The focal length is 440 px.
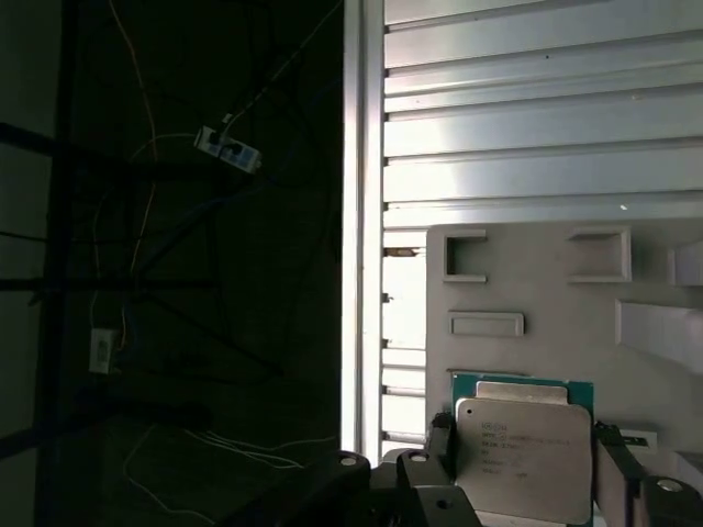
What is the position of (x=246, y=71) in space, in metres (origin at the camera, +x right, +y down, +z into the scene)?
(-0.314, -0.611, 1.322)

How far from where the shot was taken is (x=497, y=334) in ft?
1.10

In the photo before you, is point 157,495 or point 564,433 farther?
point 157,495

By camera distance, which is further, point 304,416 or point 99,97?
point 99,97

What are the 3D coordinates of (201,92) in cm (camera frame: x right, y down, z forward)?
(-46.6, -56.5, 136.3)

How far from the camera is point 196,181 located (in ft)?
4.46

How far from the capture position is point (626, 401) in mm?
319

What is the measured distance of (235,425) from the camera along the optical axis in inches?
51.40

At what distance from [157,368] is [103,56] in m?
1.09

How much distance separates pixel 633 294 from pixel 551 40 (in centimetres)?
21.0

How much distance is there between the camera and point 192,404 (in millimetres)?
1348

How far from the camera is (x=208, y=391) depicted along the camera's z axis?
133.3 cm

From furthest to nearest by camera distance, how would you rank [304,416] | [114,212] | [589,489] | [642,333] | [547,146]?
1. [114,212]
2. [304,416]
3. [547,146]
4. [642,333]
5. [589,489]

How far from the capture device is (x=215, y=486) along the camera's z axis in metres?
1.32

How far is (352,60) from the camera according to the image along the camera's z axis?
39.0 centimetres

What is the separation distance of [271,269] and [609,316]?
104.7 cm

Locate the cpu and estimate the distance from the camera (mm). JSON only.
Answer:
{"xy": [526, 455], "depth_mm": 147}

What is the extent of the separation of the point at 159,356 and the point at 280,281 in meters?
0.48
